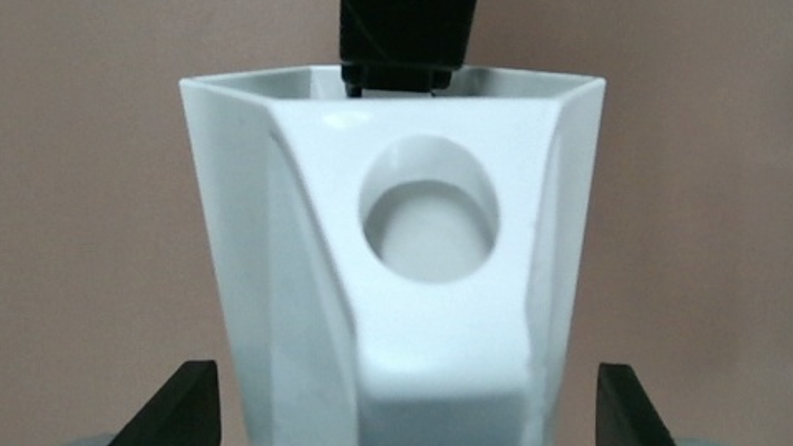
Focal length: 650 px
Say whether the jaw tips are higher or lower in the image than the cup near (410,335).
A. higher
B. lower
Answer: B. lower
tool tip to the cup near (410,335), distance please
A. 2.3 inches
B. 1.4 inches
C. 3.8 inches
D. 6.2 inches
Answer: A. 2.3 inches
